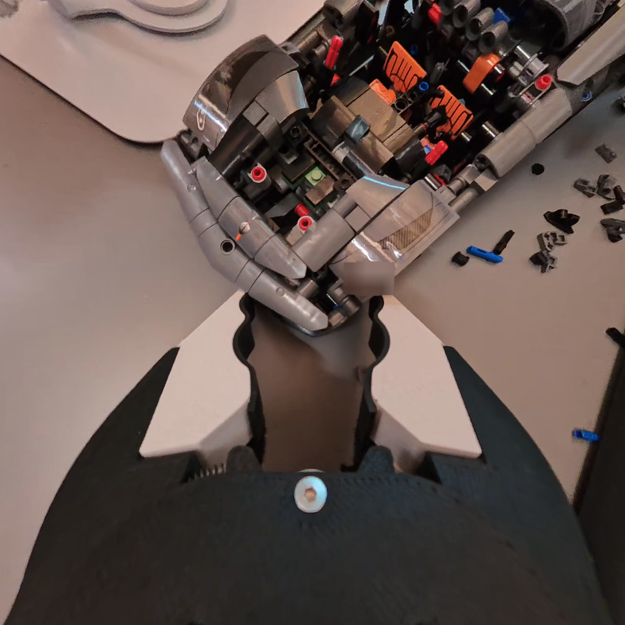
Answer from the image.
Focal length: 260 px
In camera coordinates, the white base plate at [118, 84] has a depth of 17 cm.
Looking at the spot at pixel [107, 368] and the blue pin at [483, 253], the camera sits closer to the spot at pixel [107, 368].
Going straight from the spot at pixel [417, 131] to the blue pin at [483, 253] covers 9 cm.
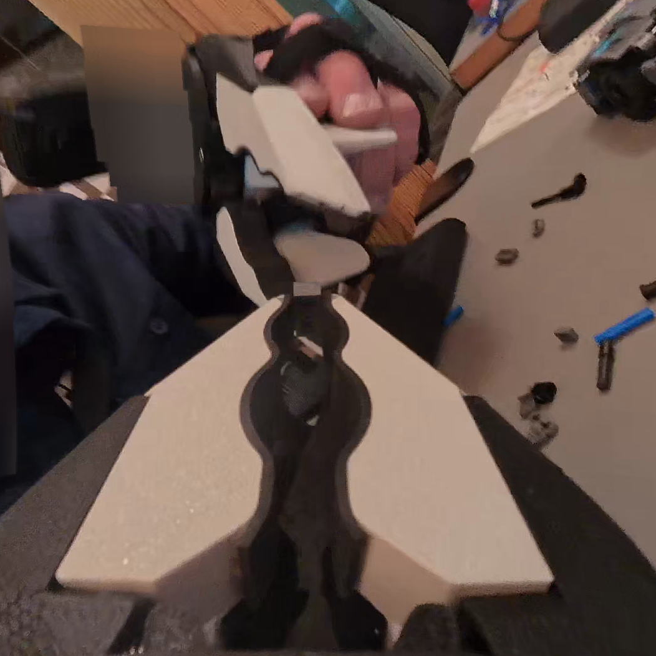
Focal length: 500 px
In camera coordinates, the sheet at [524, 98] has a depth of 52 cm.
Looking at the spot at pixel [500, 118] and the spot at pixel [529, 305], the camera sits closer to the spot at pixel [529, 305].
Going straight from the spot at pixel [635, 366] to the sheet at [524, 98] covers 40 cm.
